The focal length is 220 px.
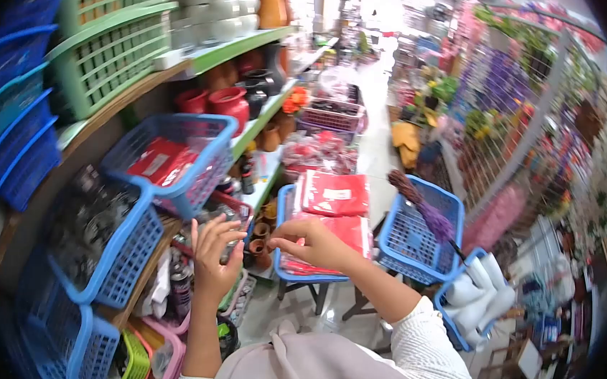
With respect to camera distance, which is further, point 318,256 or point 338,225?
point 338,225

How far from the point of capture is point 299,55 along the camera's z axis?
140.4 centimetres

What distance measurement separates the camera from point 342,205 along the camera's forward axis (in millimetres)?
822

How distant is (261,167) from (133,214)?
946mm

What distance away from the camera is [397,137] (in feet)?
7.45

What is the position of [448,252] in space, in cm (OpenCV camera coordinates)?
(53.0, 23.6, 65.5)

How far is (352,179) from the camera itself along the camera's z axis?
88.2cm

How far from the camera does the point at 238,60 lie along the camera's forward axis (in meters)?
0.81

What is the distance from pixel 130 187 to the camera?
1.236 ft

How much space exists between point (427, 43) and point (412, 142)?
8.855 feet

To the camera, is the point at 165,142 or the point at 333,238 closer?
the point at 333,238

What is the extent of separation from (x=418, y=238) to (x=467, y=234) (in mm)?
367

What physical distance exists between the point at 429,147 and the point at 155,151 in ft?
5.89

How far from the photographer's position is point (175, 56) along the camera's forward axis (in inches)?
13.02

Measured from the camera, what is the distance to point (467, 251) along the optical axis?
0.80 m

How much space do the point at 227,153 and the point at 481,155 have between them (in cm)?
120.9

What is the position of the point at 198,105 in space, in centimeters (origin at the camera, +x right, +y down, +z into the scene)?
(-37.5, -29.9, 67.8)

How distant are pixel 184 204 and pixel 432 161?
5.554ft

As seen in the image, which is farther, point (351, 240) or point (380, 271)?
point (351, 240)

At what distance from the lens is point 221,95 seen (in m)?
0.69

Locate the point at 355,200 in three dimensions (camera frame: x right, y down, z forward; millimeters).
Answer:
(198, 42, 821)
